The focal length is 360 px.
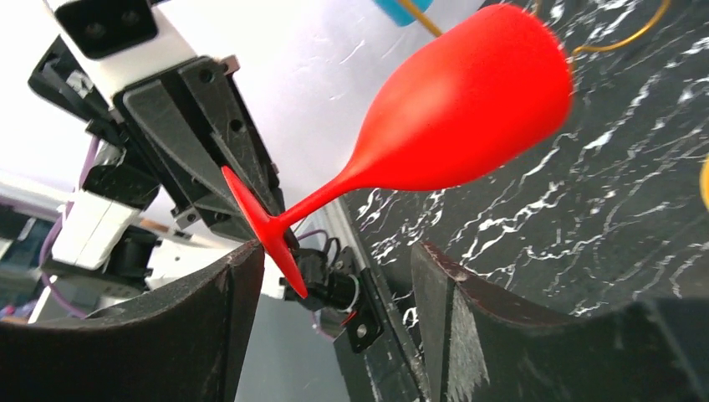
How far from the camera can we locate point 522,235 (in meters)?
0.44

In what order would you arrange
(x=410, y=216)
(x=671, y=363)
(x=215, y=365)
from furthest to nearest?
(x=410, y=216) > (x=215, y=365) > (x=671, y=363)

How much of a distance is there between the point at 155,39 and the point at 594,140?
443 millimetres

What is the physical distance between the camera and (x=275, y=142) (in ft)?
2.48

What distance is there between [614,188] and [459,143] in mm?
309

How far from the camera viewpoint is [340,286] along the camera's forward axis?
59.2cm

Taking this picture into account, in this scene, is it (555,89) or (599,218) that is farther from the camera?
(599,218)

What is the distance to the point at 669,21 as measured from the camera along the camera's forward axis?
39.9 cm

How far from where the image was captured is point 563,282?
0.38 metres

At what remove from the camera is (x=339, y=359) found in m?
0.61

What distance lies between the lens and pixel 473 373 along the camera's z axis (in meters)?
0.07

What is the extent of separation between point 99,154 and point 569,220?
0.48 meters

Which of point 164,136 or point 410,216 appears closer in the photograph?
point 164,136

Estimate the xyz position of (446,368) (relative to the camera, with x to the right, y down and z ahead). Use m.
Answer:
(0.024, 0.043, 0.096)

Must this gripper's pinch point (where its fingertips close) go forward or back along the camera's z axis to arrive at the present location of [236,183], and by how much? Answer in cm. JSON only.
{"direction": "forward", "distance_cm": 2.0}

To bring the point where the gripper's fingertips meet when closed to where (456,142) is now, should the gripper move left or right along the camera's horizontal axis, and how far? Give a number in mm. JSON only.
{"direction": "right", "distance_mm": 55}

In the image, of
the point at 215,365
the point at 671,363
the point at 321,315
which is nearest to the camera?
the point at 671,363

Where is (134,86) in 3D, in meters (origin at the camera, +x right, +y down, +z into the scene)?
(-0.122, -0.065, 0.198)

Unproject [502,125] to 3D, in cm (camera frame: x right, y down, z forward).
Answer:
(6.7, -3.6, 16.4)

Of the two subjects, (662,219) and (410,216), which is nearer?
(662,219)

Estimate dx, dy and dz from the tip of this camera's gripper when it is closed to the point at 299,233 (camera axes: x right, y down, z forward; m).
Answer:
(-0.129, 0.053, 0.745)

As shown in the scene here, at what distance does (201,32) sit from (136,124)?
485 mm

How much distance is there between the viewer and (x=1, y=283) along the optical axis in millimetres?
2518

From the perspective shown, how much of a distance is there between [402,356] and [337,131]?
46.7cm

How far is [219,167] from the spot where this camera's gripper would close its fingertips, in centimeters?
10.5

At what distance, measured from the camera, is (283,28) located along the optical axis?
63.1cm

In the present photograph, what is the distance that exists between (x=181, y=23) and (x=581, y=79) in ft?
1.97
